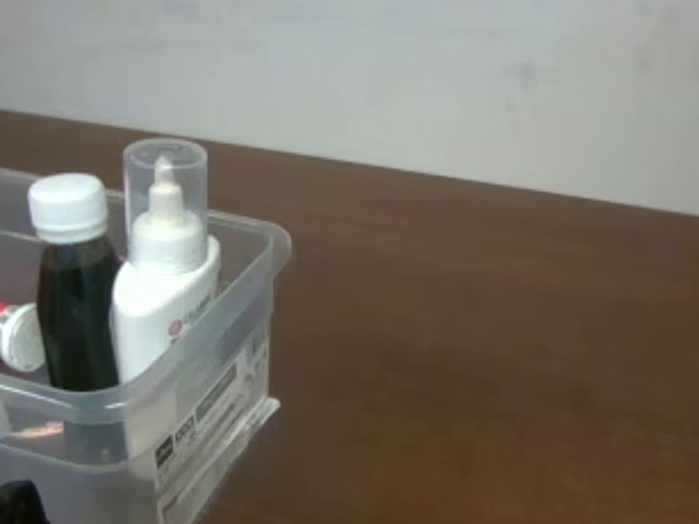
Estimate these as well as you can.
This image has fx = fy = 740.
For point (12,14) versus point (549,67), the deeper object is point (12,14).
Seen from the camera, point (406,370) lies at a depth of forty centimetres.
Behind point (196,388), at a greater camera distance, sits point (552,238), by twenty-seven centimetres.
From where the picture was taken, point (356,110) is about sixty-five centimetres away.
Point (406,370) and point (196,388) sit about fifteen centimetres from each other.
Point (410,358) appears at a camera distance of forty-one centimetres.
